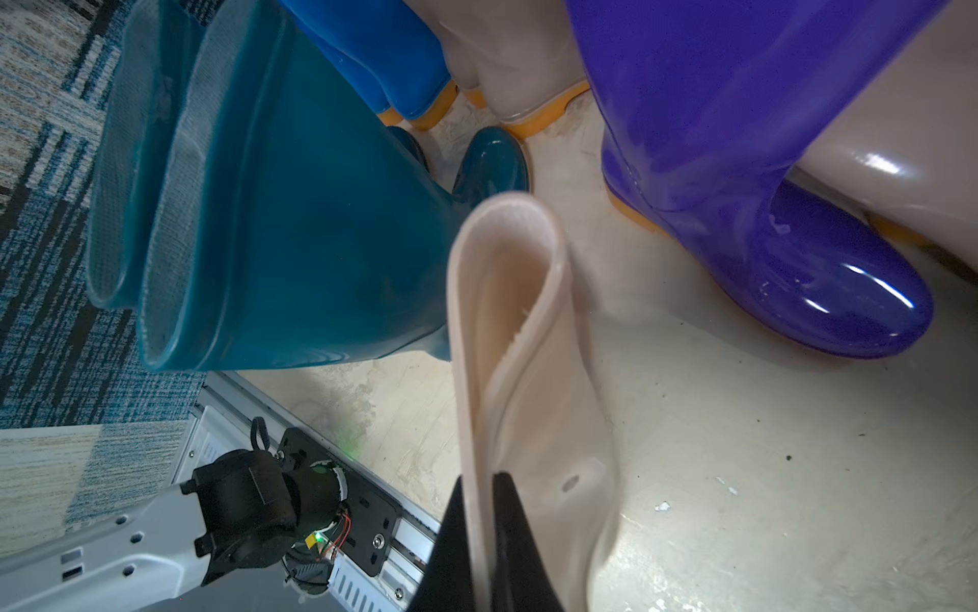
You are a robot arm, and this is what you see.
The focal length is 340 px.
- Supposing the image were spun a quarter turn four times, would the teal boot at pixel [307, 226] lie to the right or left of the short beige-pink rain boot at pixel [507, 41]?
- left
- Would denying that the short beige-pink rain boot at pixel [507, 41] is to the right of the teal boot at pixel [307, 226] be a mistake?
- yes
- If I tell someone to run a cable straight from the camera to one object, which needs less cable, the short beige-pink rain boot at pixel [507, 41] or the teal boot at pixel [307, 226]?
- the teal boot
